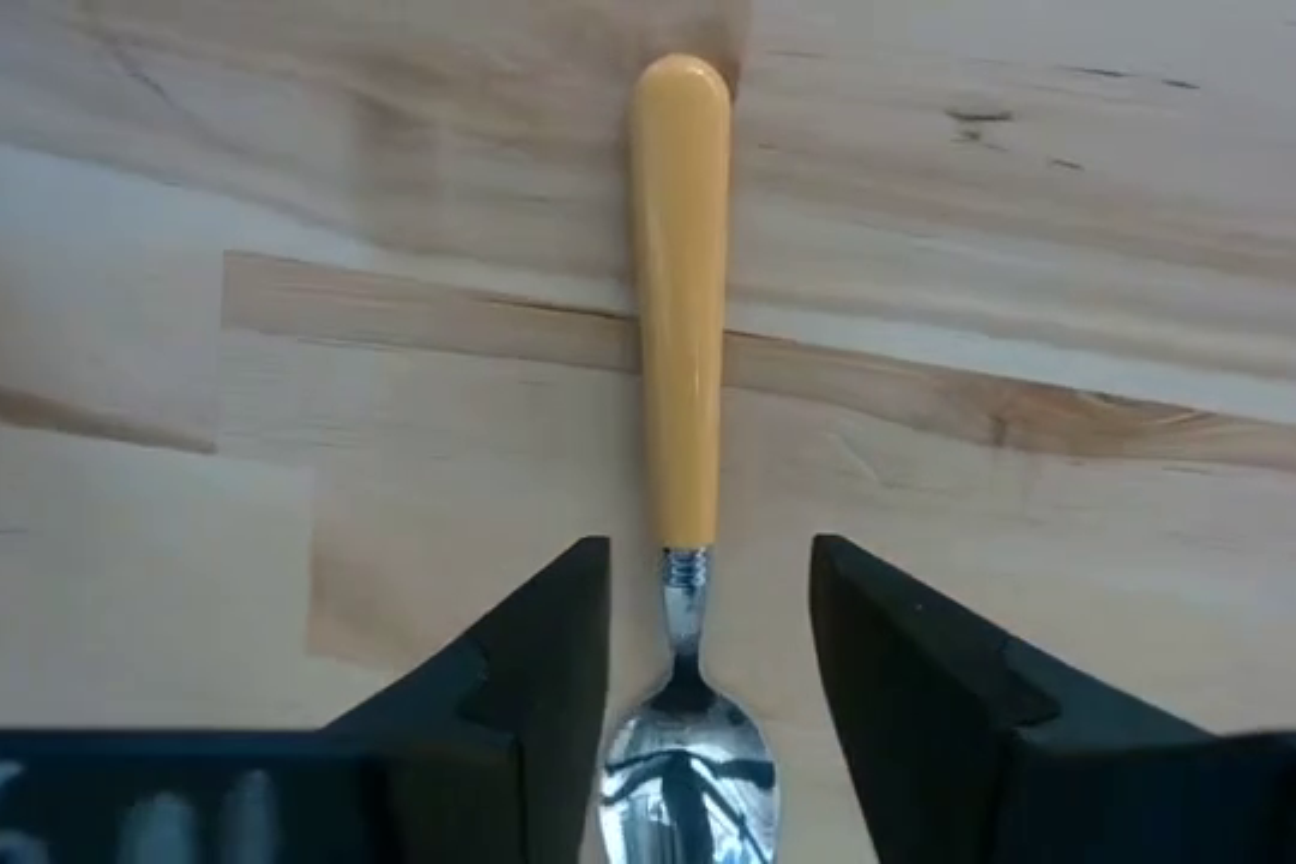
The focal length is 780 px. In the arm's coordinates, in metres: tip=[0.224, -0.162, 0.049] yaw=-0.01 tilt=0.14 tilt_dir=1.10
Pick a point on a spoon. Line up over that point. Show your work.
Spoon: pixel (687, 457)
Where the gripper would land: (679, 464)
Error right in the picture ~ 0.002 m
Error up in the picture ~ 0.002 m
Picture right, in the arm's axes = (cos(yaw), sin(yaw)) = (cos(-0.01), sin(-0.01)) = (1.000, -0.010)
Picture up, in the arm's axes = (-sin(yaw), cos(yaw)) = (0.010, 1.000)
Move = error right * picture right + error up * picture up = 0.002 * (1.000, -0.010) + 0.002 * (0.010, 1.000) = (0.002, 0.002) m
New position = tip + move = (0.224, -0.162) + (0.002, 0.002) = (0.226, -0.160) m
Length of the move = sqrt(0.002**2 + 0.002**2) = 0.003 m
Already lined up (within 0.02 m)? 0.003 < 0.02, so yes
